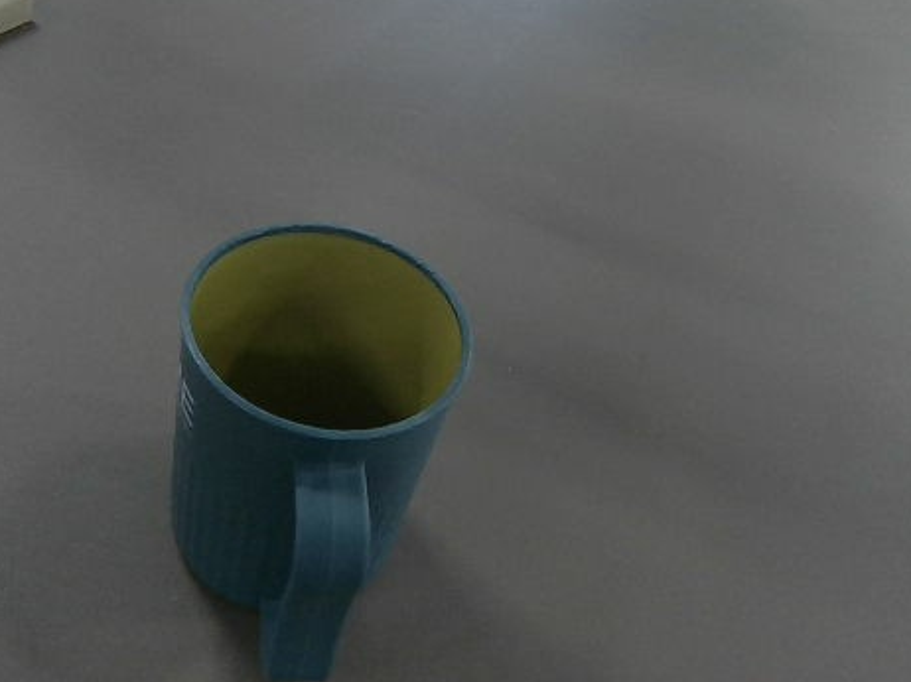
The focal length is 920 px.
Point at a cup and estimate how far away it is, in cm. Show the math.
Position in the image: (324, 343)
Opposite edges: (214, 590), (366, 235)
Span in the image = √((366 − 214)² + (590 − 235)²) = 386 px
True span ≈ 10.4 cm
Depth = focal length × true span ÷ span in the image = 920 × 10.4 ÷ 386 = 24.8 cm
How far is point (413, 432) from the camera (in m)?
0.202
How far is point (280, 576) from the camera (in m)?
0.230
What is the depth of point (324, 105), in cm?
45.4
